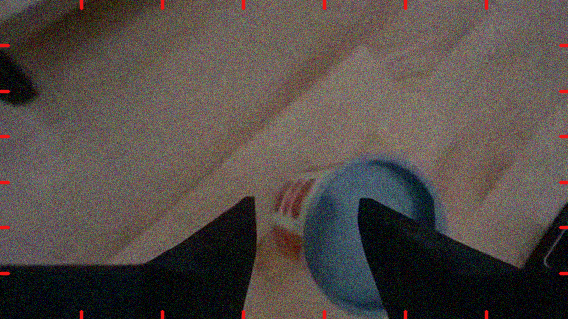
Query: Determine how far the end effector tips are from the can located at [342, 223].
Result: ~15 mm
